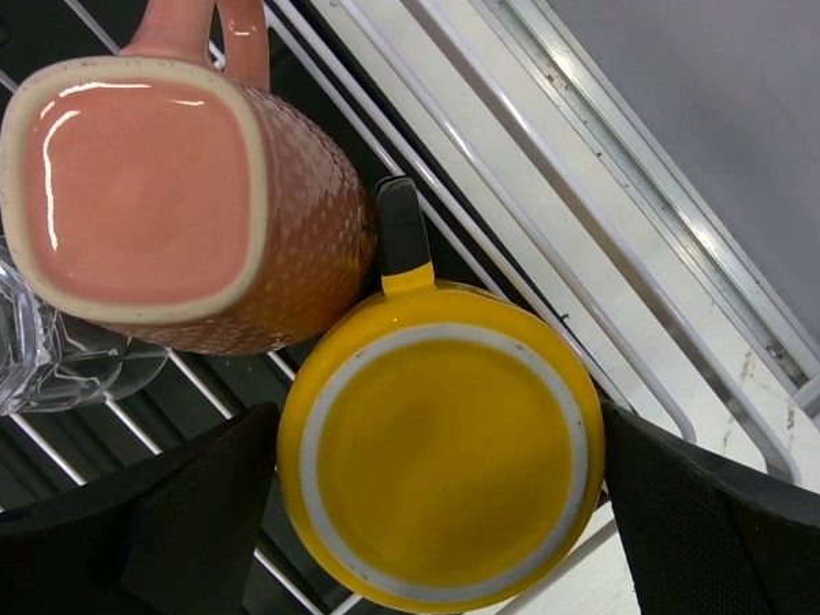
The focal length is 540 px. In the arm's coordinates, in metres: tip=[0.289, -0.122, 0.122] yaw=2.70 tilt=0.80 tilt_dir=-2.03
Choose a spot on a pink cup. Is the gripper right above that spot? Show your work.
Pink cup: pixel (168, 192)
Spot straight below the gripper: (433, 401)
Gap right in the image ≈ -0.049 m
Gap up in the image ≈ 0.049 m
Image right, in the arm's axes = (cos(yaw), sin(yaw)) = (cos(2.70), sin(2.70)) = (-0.904, 0.427)
Image up, in the arm's axes = (-sin(yaw), cos(yaw)) = (-0.427, -0.904)
Move = gap right × image right + gap up × image up = -0.049 × (-0.904, 0.427) + 0.049 × (-0.427, -0.904) = (0.023, -0.065) m
New position = tip + move = (0.289, -0.122) + (0.023, -0.065) = (0.312, -0.187) m
Length of the move = √(0.023² + (-0.065)²) = 0.069 m
Lined up (within 0.02 m)? 0.069 ≥ 0.02, so no
